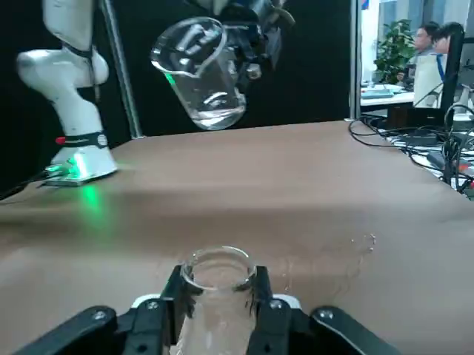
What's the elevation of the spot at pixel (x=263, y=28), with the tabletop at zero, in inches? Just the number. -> 12.8
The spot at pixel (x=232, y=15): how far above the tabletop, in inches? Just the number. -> 13.6
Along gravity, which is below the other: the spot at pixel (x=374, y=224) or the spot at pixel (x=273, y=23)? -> spot at pixel (x=374, y=224)
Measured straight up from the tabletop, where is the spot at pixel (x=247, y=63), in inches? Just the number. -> 11.2
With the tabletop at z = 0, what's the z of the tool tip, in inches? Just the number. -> 6.6
